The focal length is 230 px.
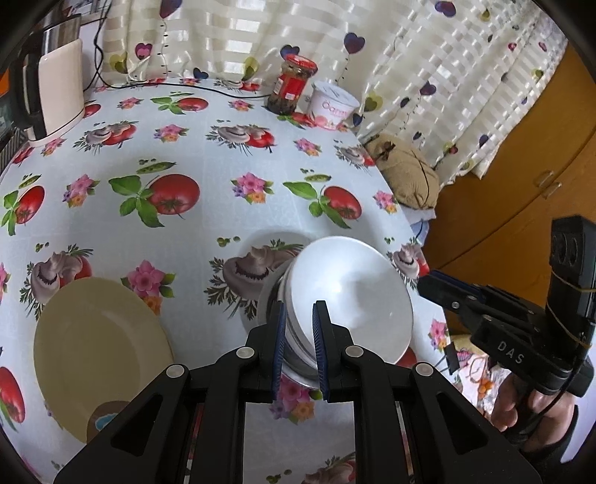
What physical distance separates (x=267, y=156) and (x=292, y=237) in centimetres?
15.1

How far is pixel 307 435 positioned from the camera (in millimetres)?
166

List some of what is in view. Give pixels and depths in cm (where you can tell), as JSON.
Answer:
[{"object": "cream plate", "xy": [101, 350]}, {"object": "red-lidded jar", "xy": [292, 86], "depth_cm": 36.7}, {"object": "steel bowl", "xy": [298, 374], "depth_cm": 16.5}, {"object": "flower-and-tomato tablecloth", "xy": [209, 156], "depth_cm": 29.1}, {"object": "white bowl", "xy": [354, 294], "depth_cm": 17.0}, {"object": "electric kettle", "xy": [56, 89]}]

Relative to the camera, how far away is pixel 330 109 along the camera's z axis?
1.370ft

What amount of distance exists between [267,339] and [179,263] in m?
0.161

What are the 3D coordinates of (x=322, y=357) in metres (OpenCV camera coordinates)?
(0.010, 0.040, 0.078)

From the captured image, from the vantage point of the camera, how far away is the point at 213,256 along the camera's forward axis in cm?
22.5

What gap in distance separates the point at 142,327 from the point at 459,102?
102.3 centimetres

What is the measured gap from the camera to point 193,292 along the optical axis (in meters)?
0.199

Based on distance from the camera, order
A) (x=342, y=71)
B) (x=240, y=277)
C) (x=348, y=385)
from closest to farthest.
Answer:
(x=348, y=385) < (x=240, y=277) < (x=342, y=71)

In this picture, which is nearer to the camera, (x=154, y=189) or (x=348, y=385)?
(x=348, y=385)

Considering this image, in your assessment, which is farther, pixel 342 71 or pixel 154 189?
pixel 342 71

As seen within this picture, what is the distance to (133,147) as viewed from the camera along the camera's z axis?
24.9 cm

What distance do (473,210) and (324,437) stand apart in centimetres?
99.1

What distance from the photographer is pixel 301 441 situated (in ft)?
0.530

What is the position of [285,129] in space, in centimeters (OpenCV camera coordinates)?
(-2.0, -23.3, 40.1)

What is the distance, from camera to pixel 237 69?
16.19 inches

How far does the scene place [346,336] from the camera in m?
0.088
